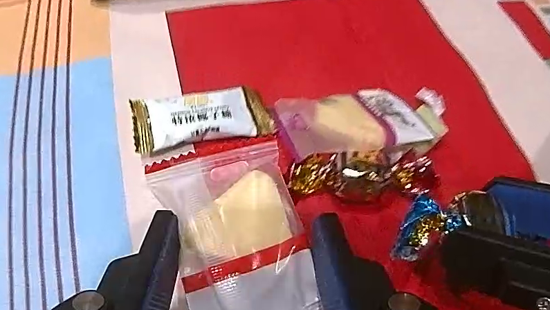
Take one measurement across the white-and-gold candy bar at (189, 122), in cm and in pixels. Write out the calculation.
Real size: about 5.6 cm
Edge pixels: (133, 130), (268, 113)
Apparent size = sqrt((268 - 133)^2 + (130 - 113)^2) = 136 px
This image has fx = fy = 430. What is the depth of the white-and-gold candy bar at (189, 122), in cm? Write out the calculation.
Depth = focal length * real size / apparent size = 430 * 5.6 / 136 = 17.7 cm
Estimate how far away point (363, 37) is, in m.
0.219
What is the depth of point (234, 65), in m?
0.198
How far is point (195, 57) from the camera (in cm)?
20.0
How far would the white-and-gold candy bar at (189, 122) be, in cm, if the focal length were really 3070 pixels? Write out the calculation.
Depth = focal length * real size / apparent size = 3070 * 5.6 / 136 = 126.4 cm
